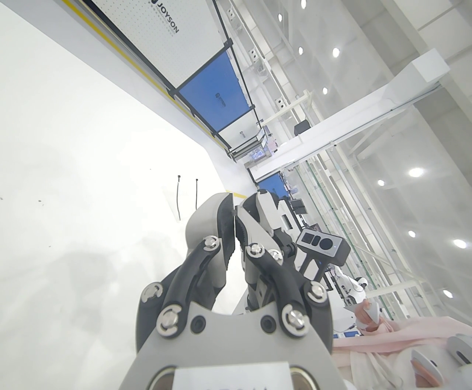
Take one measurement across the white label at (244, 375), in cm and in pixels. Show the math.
Actual span ≈ 3.3 cm
Edges: (174, 375), (290, 375)
Span in the image = 290 − 174 = 116 px
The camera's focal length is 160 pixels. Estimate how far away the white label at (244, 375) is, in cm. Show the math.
Distance from the camera = focal length × actual span / span in the image = 160 × 3.3 / 116 = 4.6 cm
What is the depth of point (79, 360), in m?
0.15
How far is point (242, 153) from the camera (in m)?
2.92
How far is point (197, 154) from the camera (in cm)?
58.4
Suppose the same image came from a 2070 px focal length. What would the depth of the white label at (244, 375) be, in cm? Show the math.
Distance from the camera = focal length × actual span / span in the image = 2070 × 3.3 / 116 = 58.9 cm
